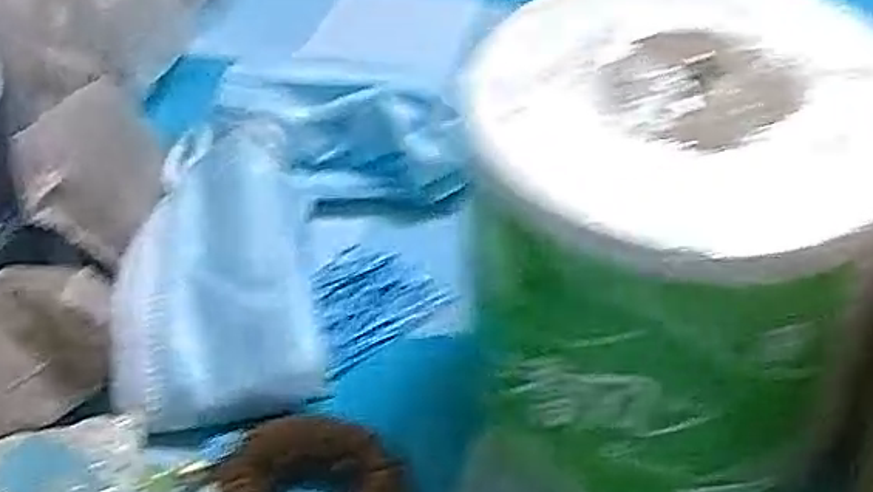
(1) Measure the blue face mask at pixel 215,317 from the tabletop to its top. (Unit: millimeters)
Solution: 38 millimeters
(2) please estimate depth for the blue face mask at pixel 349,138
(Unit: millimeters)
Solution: 336 millimeters
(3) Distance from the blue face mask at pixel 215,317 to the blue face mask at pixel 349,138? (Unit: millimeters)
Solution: 81 millimeters
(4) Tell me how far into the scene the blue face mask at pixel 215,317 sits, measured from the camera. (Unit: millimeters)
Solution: 284 millimeters
